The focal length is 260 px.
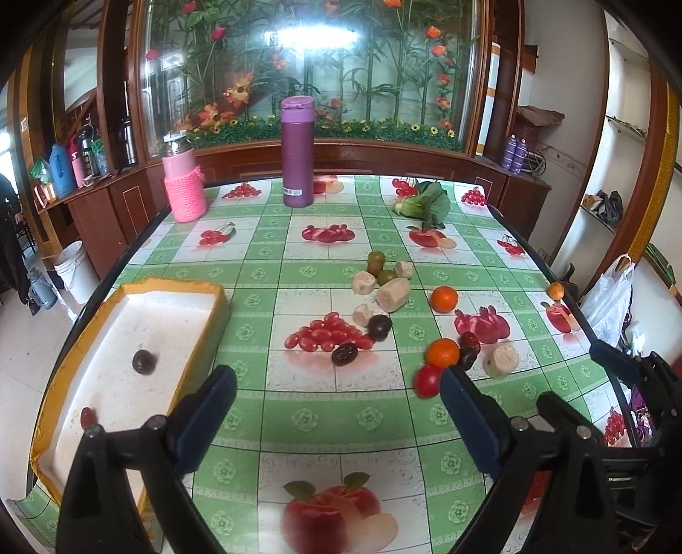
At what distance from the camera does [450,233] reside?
1.529ft

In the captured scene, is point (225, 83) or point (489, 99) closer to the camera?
point (225, 83)

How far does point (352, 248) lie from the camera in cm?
40.2

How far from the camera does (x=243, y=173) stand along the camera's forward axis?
1156mm

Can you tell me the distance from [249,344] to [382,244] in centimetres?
26.4

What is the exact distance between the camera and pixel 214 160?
107.5 centimetres

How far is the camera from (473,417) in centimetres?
7.6

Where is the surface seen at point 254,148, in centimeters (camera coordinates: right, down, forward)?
(-39.8, -69.6, 107.2)

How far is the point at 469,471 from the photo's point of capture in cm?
17.0

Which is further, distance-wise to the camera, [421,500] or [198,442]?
[421,500]

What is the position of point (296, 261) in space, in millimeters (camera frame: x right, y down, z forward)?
(-59, -45, 370)

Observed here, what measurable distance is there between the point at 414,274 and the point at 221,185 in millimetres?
517

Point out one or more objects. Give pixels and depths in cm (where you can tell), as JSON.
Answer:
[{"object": "yellow-rimmed white foam tray", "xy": [213, 298]}, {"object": "small red fruit", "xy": [87, 416]}, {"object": "dark round plum", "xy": [144, 361], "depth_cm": 21.2}]

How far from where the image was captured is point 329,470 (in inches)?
6.99

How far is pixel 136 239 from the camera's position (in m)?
0.398

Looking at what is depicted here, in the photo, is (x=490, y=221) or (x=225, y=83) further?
(x=225, y=83)

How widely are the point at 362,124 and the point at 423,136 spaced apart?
0.337 metres

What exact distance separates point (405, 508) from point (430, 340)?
0.183 meters
